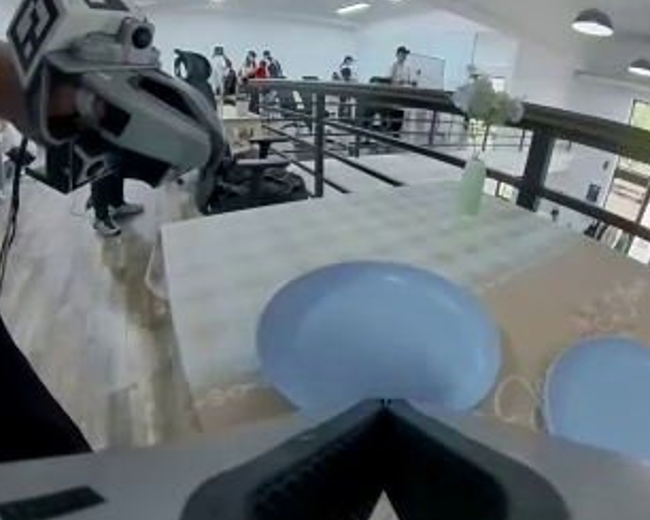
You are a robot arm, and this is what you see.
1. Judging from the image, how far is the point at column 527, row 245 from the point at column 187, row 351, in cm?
Roughly 59.2 cm
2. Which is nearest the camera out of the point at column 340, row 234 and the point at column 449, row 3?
The point at column 340, row 234
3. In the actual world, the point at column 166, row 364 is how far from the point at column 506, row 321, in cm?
Roughly 133.5 cm
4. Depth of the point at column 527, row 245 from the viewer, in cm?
Roughly 54.4 cm
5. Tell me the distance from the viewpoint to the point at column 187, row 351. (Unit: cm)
Roughly 33.8 cm
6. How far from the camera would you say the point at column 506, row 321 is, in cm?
Roughly 36.3 cm
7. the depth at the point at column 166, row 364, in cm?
Roughly 129.2 cm
